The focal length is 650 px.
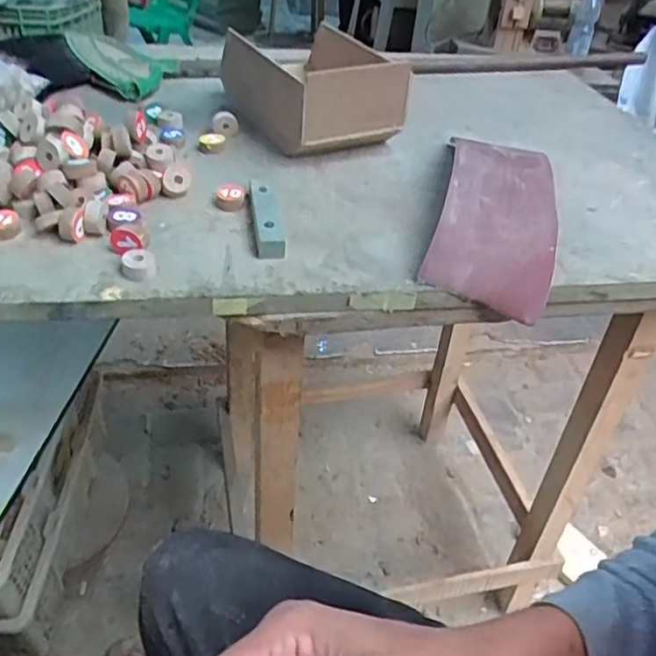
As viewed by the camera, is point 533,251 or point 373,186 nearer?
point 533,251

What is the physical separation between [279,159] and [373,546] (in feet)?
2.62

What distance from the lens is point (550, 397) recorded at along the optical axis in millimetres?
1506

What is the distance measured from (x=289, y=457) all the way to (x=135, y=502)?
616mm

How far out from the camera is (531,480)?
53.96 inches

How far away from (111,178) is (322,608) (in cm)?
41.6

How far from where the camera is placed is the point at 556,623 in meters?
0.30

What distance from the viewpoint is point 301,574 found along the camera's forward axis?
0.54 meters

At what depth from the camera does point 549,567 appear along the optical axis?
975mm

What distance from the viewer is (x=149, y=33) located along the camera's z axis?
8.439 feet

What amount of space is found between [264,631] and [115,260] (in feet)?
1.03

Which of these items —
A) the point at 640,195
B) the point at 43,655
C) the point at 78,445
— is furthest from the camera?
the point at 78,445

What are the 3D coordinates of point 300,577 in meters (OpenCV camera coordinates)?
(-0.023, 0.207, 0.537)

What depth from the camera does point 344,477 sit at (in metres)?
1.29

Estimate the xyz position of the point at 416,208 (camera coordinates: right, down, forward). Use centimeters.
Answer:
(8.0, -10.8, 58.3)

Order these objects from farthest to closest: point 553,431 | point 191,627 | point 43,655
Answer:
point 553,431 → point 43,655 → point 191,627

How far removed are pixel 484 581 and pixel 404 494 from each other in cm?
34.1

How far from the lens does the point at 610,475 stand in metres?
1.35

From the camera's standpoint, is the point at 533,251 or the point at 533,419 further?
the point at 533,419

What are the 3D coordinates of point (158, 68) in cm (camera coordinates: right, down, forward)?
(-20.1, -30.6, 76.4)

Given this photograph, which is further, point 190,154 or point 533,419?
point 533,419

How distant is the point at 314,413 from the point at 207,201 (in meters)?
0.89

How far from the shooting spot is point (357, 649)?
238mm
